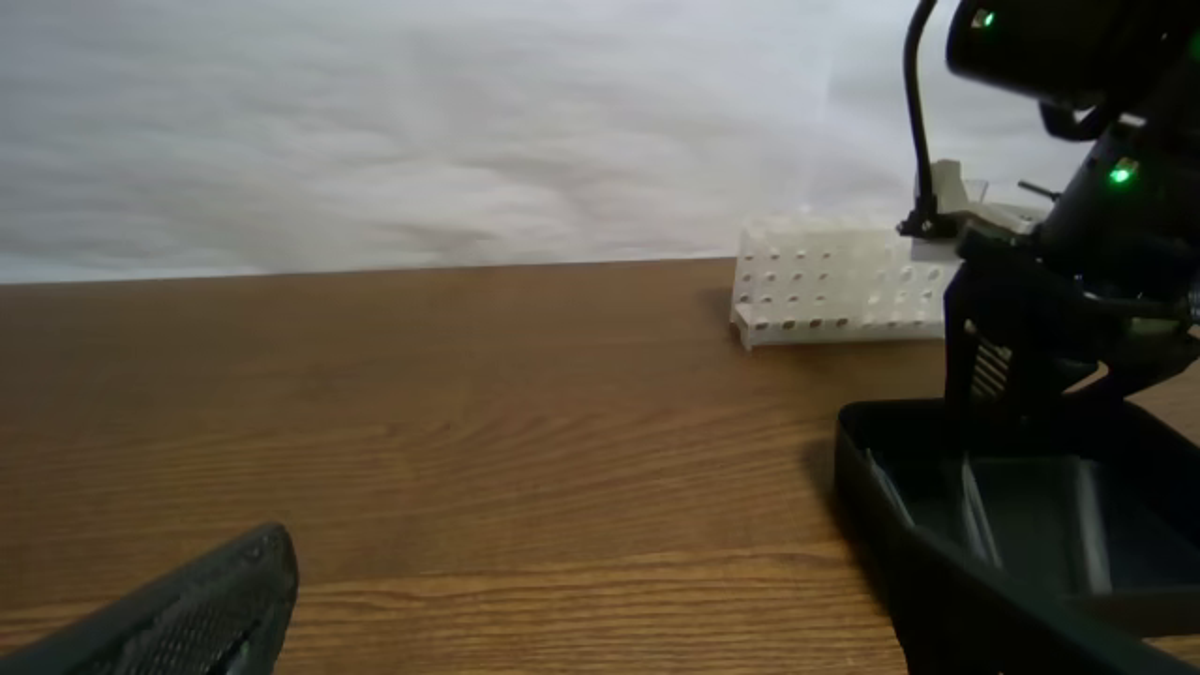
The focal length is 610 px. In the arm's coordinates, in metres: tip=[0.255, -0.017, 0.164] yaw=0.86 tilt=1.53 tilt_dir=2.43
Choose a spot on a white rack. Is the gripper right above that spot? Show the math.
White rack: at (824, 284)
Going straight down, the gripper lands: below the picture
Gap right in the picture ≈ 0.160 m
Gap up in the picture ≈ 0.377 m
Picture right, in the arm's axes = (cos(yaw), sin(yaw)) = (cos(0.86), sin(0.86)) = (0.652, 0.758)
Picture up, in the arm's axes = (-sin(yaw), cos(yaw)) = (-0.758, 0.652)
Move = gap right × picture right + gap up × picture up = 0.160 × (0.652, 0.758) + 0.377 × (-0.758, 0.652) = (-0.181, 0.367) m
Target = tip + move = (0.255, -0.017) + (-0.181, 0.367) = (0.074, 0.350) m
Length of the move = √((-0.181)² + 0.367²) = 0.409 m
Lined up (within 0.02 m)? 0.409 ≥ 0.02, so no
